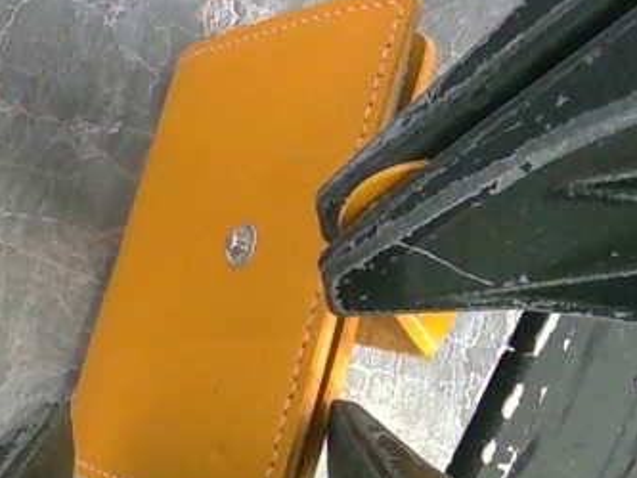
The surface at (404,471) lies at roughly 11.0 cm from the camera.
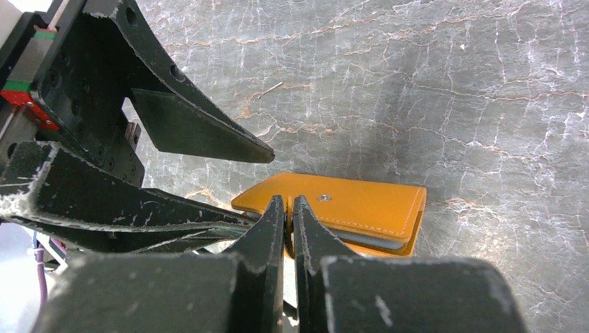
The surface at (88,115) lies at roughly 12.2 cm from the camera.
